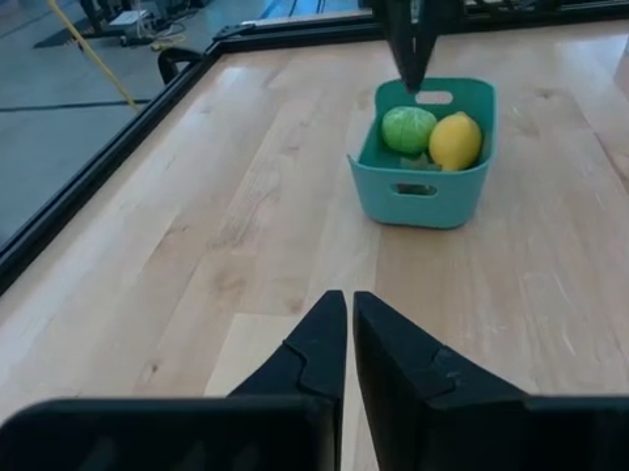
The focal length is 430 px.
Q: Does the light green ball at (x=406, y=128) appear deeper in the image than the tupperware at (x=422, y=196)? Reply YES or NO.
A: YES.
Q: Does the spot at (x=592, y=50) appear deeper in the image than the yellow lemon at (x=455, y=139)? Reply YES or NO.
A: YES.
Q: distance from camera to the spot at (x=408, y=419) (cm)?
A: 6.5 cm.
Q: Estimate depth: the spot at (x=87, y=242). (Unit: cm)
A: 38.4 cm.
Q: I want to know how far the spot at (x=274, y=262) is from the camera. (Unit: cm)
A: 33.1 cm.
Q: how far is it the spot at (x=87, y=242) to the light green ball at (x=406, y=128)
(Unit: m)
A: 0.309 m.
